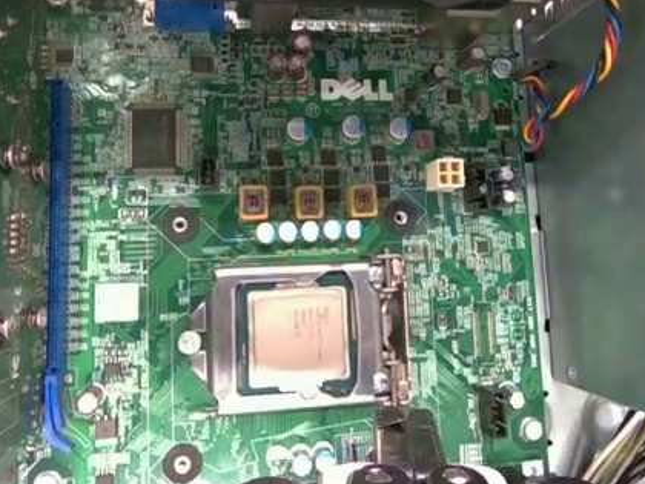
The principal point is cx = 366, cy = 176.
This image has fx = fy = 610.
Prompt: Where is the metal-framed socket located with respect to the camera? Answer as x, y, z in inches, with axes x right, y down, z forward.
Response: (-1.8, 2.7, 7.6)

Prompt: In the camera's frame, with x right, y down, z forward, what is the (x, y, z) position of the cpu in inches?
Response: (-0.8, 2.1, 7.8)

